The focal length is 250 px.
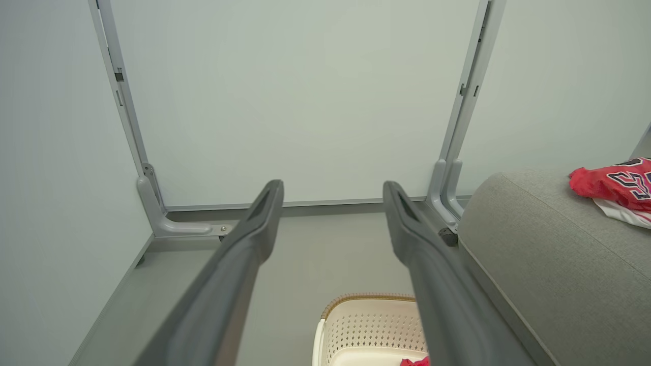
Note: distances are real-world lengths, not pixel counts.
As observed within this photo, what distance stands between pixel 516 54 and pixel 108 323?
52.43 inches

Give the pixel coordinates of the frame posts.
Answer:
(122, 96)

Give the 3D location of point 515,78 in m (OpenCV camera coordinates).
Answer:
(0.619, -0.319, 0.794)

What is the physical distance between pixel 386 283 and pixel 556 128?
0.877 m

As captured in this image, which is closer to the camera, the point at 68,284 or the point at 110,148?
the point at 68,284

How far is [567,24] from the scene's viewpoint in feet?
2.419

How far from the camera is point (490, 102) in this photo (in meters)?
0.819

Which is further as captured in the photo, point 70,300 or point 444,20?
point 444,20

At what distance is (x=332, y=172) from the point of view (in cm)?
84.7

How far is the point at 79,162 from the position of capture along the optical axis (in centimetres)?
43.8

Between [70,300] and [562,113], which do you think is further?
[562,113]

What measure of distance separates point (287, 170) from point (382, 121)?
34.3 centimetres

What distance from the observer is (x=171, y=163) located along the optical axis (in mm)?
741

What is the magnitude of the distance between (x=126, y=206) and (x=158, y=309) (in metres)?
0.261

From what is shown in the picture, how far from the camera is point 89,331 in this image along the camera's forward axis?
441 mm

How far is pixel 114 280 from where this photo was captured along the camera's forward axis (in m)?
0.522

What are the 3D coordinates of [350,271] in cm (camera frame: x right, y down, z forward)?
(7.1, 27.6, 71.9)

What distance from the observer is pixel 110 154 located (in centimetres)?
52.1
